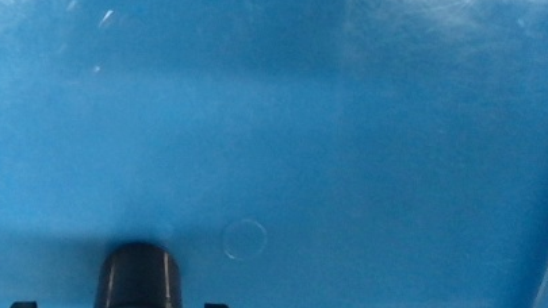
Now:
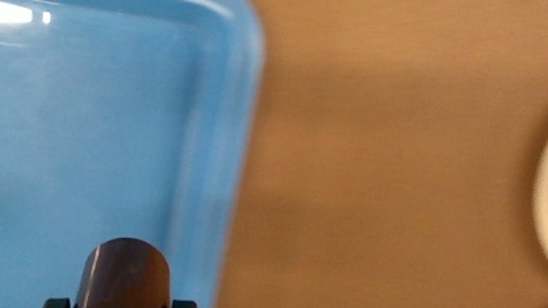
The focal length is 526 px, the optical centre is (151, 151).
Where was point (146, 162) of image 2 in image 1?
[507, 185]
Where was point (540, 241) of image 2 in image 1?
out of view
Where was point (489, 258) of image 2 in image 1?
out of view
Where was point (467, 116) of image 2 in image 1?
out of view
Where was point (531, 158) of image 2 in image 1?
out of view
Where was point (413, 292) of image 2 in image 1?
out of view
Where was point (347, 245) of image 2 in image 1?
out of view
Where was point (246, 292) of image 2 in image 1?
out of view
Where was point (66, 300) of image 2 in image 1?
on the gripper
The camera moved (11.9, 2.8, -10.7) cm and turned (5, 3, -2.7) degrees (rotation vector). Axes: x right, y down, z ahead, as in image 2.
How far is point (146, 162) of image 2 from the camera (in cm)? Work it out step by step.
Same point in image 1: (507, 185)
Lens distortion: small
With the camera's turn undone = (507, 185) rotated by (-5, -3, 2.7) degrees = (469, 245)
Disparity in x = 469 − 146 = 323 px
Pixels from centre = 469 − 151 = 318 px
Depth = (focal length × move right − pixels from centre × move ahead) ÷ disparity = (526 × 11.9 − 318 × (-10.7)) ÷ 323 = (6259.4 − (-3402.6)) ÷ 323 = 9662 ÷ 323 = 29.9 cm
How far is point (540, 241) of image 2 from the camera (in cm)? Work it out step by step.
Same point in image 1: out of view, so can't triangulate
Depth by eye ≈ 31.9 cm
